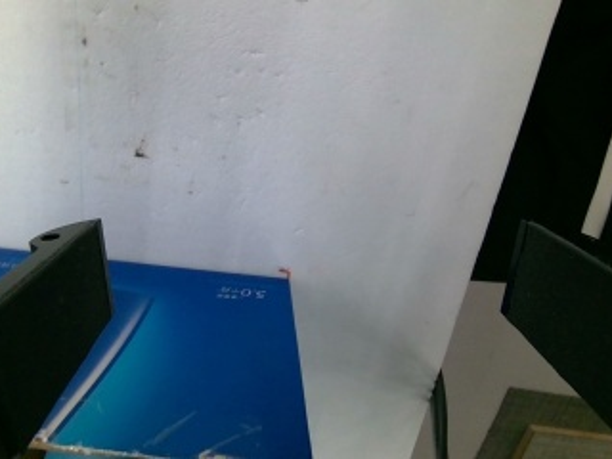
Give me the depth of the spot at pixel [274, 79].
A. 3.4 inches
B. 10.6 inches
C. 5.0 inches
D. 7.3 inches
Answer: B.
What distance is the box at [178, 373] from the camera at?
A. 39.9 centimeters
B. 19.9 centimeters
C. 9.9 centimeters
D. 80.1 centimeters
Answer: B.
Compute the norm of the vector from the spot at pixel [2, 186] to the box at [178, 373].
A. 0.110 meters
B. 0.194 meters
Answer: B.
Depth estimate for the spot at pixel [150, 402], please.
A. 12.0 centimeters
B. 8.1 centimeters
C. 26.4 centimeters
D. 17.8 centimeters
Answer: D.
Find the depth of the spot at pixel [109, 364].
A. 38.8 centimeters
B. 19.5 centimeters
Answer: B.
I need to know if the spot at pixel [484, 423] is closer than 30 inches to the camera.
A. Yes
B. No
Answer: B.
